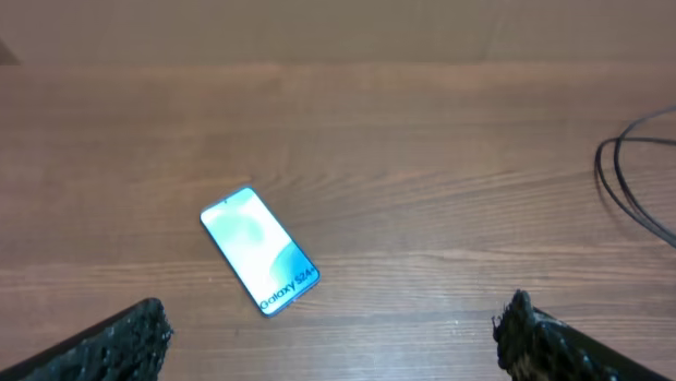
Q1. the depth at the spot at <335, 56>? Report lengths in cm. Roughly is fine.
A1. 63 cm

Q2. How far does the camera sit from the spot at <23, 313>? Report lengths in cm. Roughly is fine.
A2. 37 cm

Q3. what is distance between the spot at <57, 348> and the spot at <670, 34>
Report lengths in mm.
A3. 906 mm

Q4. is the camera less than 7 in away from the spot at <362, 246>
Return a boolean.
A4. false

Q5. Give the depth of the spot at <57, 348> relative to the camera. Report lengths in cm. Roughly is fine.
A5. 7 cm

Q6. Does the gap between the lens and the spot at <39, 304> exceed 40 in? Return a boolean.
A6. false

